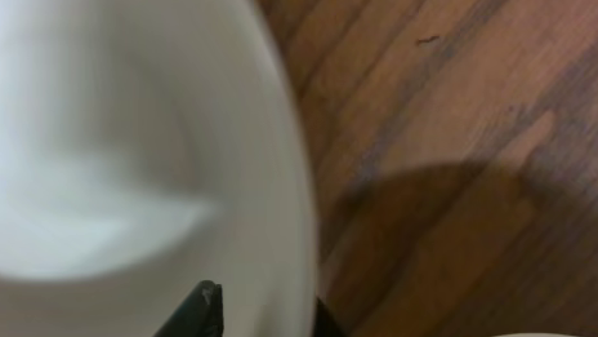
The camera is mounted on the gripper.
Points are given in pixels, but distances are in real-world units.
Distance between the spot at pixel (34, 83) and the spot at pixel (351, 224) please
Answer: about 4.3 inches
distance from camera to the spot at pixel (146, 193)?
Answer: about 5.0 inches
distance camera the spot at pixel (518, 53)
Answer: about 4.7 inches
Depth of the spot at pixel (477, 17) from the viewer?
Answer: about 4.7 inches
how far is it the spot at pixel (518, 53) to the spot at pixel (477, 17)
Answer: about 0.6 inches
